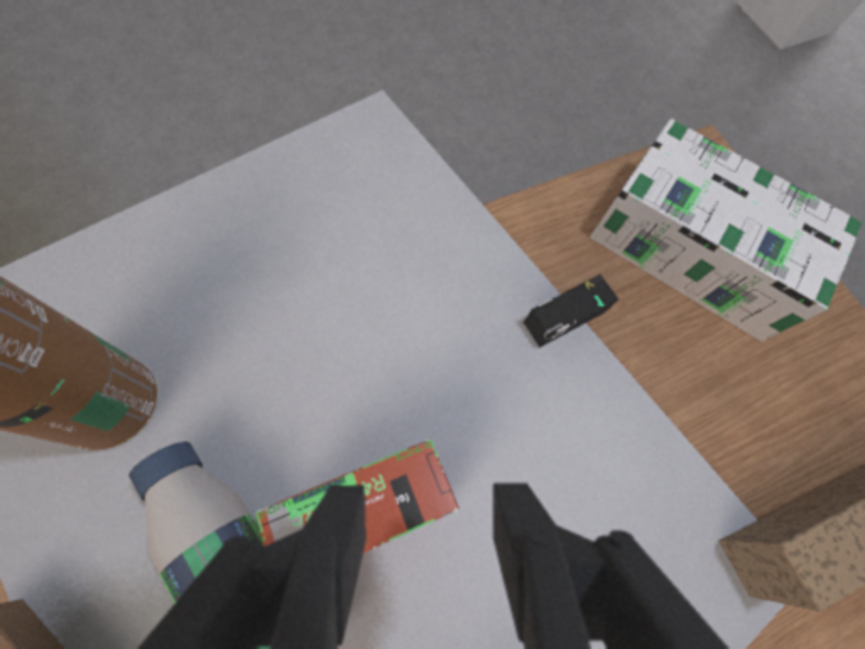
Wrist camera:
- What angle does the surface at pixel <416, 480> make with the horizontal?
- Approximately 0 deg
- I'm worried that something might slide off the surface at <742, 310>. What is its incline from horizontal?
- Approximately 90 deg
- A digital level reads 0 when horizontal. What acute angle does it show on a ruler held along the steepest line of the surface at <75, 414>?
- Approximately 90 deg
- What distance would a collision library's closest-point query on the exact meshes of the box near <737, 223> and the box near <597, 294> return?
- Approximately 38 mm
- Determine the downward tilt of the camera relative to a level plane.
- Approximately 68 deg
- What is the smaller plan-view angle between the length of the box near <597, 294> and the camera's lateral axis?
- Approximately 29 deg
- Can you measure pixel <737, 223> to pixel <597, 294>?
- Approximately 91 mm
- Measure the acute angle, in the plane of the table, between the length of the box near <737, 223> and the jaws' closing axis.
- Approximately 36 deg
